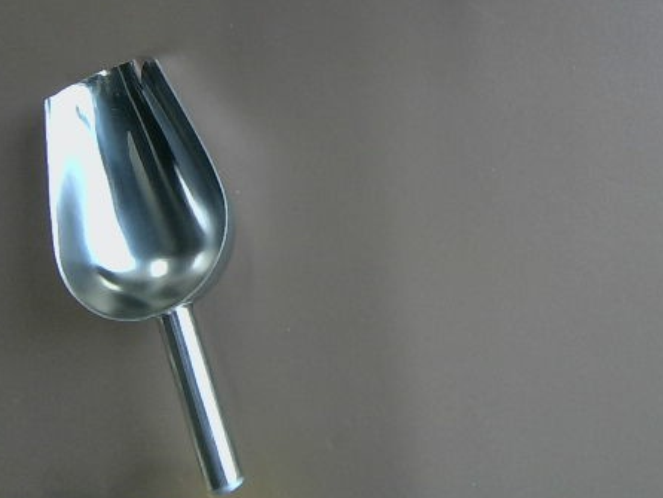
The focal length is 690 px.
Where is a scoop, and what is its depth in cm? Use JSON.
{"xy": [140, 214], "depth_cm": 38.0}
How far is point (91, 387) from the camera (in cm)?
39.9
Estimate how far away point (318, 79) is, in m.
0.389
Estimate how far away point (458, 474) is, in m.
0.386
